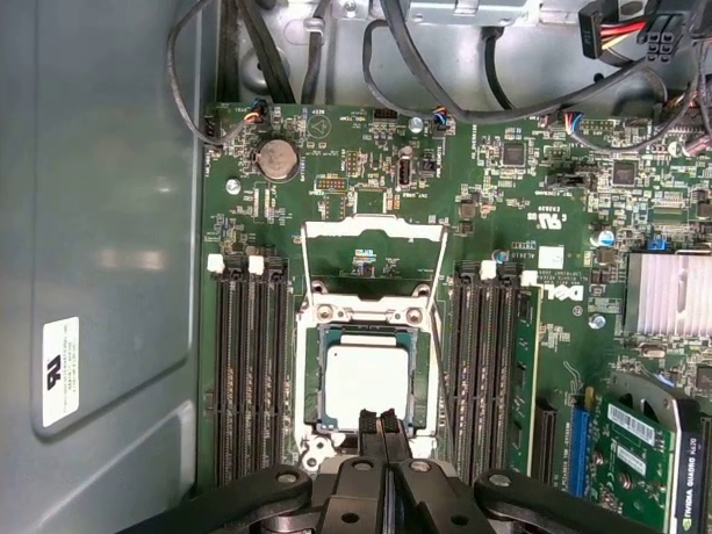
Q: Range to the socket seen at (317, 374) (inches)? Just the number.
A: 9.7
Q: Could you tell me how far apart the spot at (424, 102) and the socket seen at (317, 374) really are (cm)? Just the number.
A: 16.1
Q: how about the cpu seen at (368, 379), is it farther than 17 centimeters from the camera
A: yes
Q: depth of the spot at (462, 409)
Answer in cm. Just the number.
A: 24.7
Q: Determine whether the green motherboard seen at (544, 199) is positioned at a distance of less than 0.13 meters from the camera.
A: no
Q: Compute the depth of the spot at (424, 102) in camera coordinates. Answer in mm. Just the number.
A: 258
